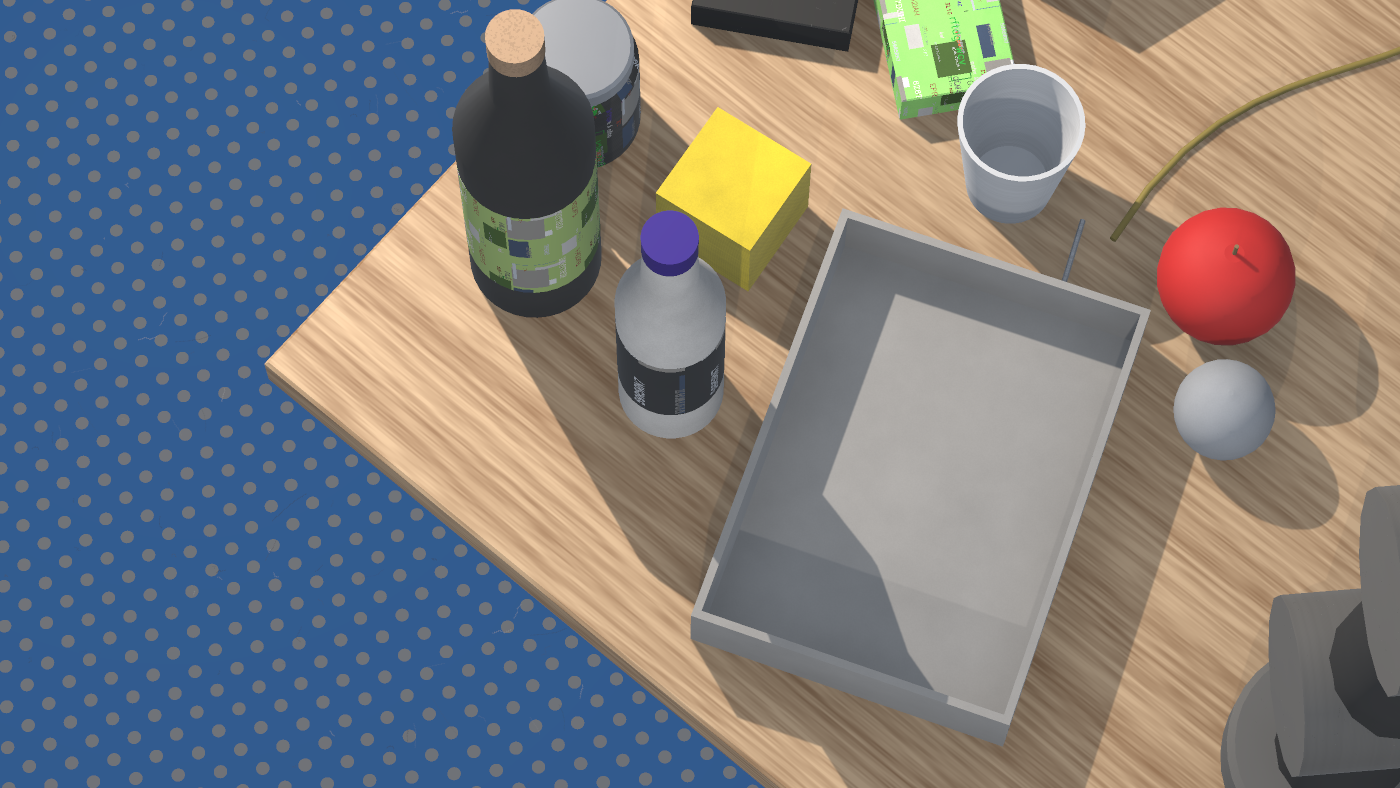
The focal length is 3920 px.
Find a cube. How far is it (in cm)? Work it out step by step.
Position in the image: (737, 195)
Edge pixels: (680, 159), (787, 234)
Size in pixels = √((787 - 680)² + (234 - 159)²) = 131 px
Physical size ≈ 7.8 cm
Distance from the camera = focal length × physical size / size in pixels = 3920 × 7.8 / 131 = 233.4 cm
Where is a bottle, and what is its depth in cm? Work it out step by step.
Position in the image: (670, 332)
Edge pixels: (615, 324), (725, 324)
Size in pixels = 725 - 615 = 110 px
Physical size ≈ 5.9 cm
Distance from the camera = focal length × physical size / size in pixels = 3920 × 5.9 / 110 = 210.3 cm
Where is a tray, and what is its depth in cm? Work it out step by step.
Position in the image: (919, 476)
Edge pixels: (843, 691), (991, 257)
Size in pixels = √((991 - 843)² + (691 - 257)²) = 459 px
Physical size ≈ 26.2 cm
Distance from the camera = focal length × physical size / size in pixels = 3920 × 26.2 / 459 = 223.8 cm
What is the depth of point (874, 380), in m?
2.235
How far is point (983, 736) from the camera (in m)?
2.161
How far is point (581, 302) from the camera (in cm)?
225.4
